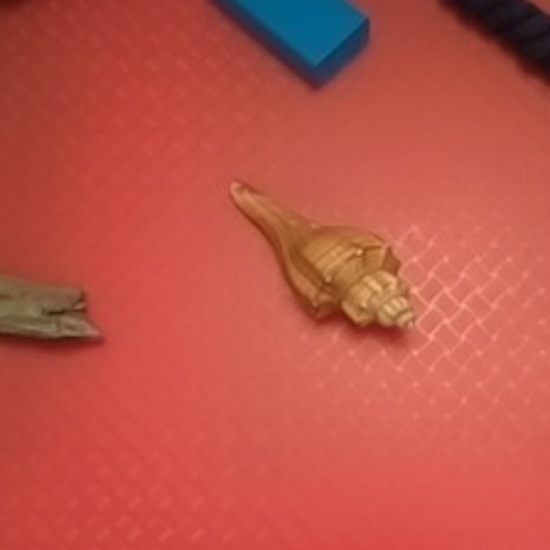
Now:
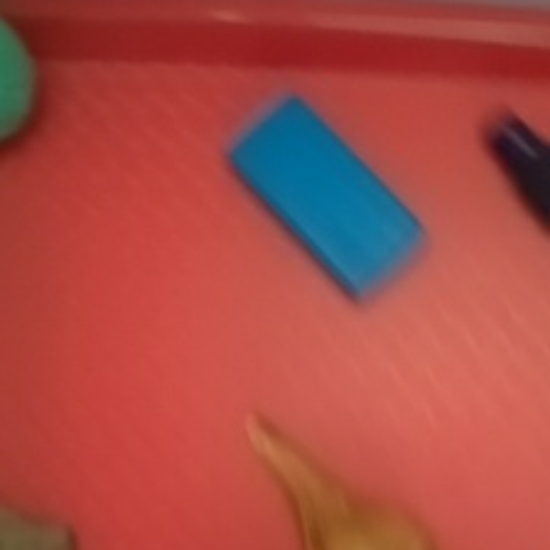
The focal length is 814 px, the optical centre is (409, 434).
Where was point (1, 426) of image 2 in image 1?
[21, 213]
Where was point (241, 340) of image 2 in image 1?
[224, 125]
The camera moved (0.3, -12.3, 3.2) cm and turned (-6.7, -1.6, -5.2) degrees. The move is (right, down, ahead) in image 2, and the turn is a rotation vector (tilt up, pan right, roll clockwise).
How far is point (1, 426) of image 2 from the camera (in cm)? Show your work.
Same point in image 1: (21, 213)
Lens distortion: too large to triangulate
Depth ≈ 24.9 cm
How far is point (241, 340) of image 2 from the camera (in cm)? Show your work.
Same point in image 1: (224, 125)
Lens distortion: small
Without the rotation = (224, 125) rotated by (6.7, 1.6, 5.2) degrees = (273, -3)
Disparity in y = -3 − 340 = -343 px
Pixels from centre = -3 − 434 = -437 px
Depth = (focal length × move down − pixels from centre × move ahead) ÷ disparity = (814 × (-12.3) − (-437) × 3.2) ÷ (-343) = (-10012.2 − (-1398.4)) ÷ (-343) = -8613.8 ÷ (-343) = 25.1 cm
